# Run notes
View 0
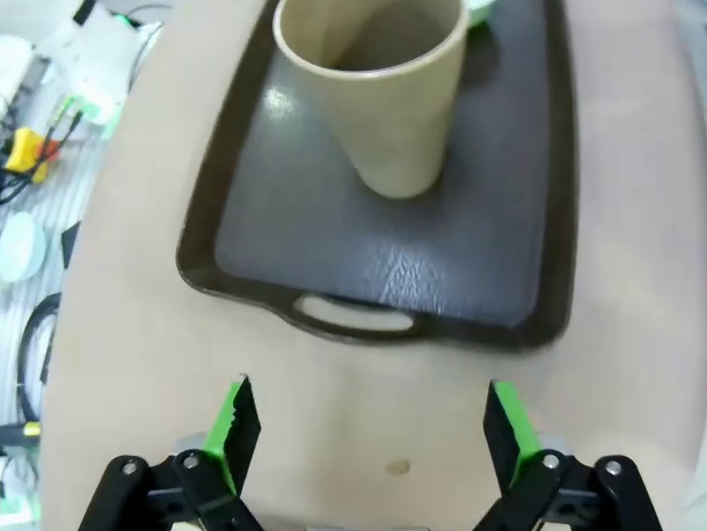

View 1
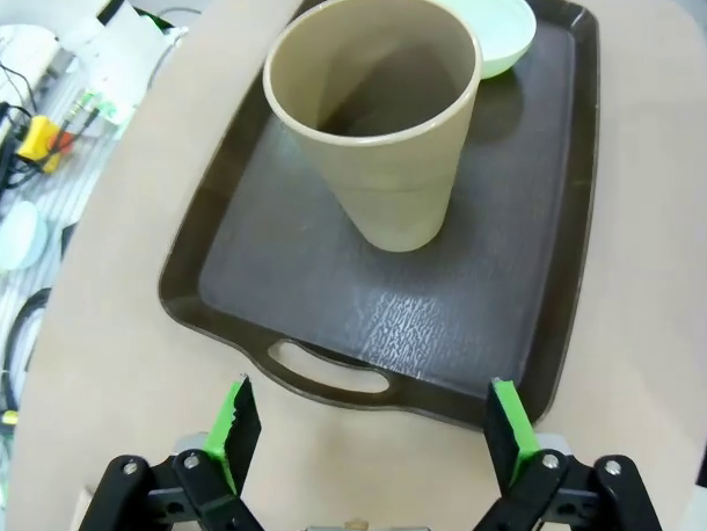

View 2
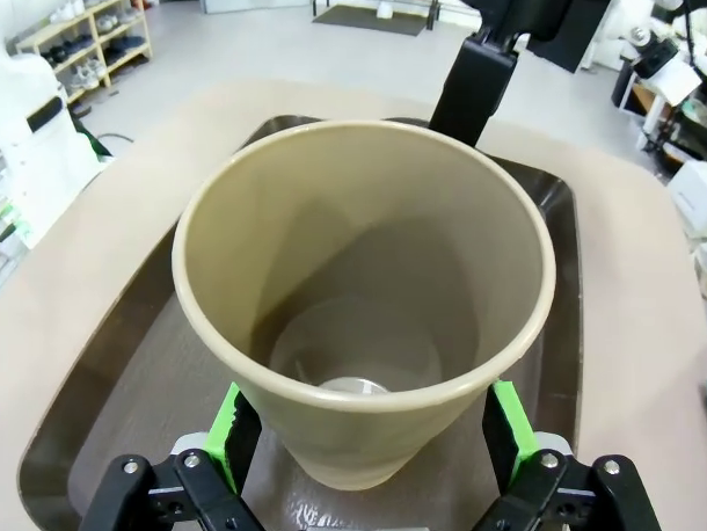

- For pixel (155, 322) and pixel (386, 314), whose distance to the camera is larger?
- Pixel (155, 322).
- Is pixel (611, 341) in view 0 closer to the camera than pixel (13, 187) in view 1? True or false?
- True.
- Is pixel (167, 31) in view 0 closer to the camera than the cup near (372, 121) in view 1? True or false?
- False.
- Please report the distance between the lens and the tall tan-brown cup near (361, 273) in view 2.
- Approximately 6.3 inches.
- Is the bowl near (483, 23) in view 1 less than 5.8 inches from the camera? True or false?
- False.
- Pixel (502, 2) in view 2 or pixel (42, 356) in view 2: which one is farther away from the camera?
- Pixel (42, 356) in view 2.
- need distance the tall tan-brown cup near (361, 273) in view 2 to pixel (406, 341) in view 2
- Approximately 1.4 inches.
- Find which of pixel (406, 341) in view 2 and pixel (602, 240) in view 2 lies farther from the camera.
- Pixel (602, 240) in view 2.
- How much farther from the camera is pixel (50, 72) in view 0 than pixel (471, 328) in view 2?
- 20.9 inches.
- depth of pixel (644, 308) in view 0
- Approximately 10.3 inches.
